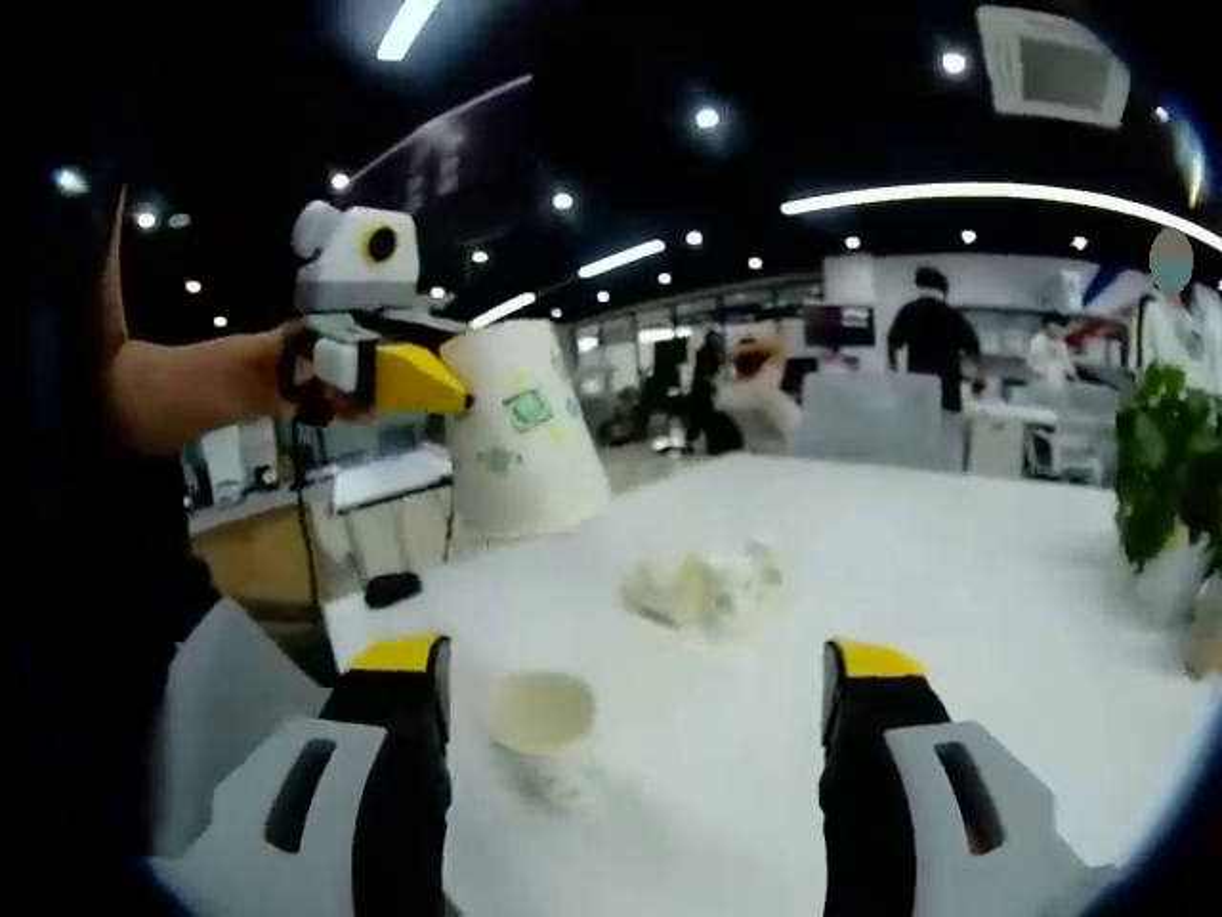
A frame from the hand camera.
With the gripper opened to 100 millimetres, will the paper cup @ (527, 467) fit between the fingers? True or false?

True.

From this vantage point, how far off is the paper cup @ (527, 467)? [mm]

~150 millimetres.

